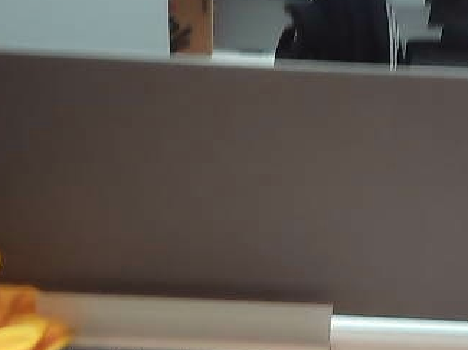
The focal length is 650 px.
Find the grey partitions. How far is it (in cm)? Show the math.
Position in the image: (259, 183)
Opposite edges: (245, 297), (255, 70)
Apparent span = √((255 − 245)² + (297 − 70)²) = 227 px
Real span ≈ 28.8 cm
Distance from the camera = focal length × real span ÷ apparent span = 650 × 28.8 ÷ 227 = 82.5 cm
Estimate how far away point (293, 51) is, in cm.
250.5
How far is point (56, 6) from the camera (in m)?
2.182
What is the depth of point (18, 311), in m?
0.814
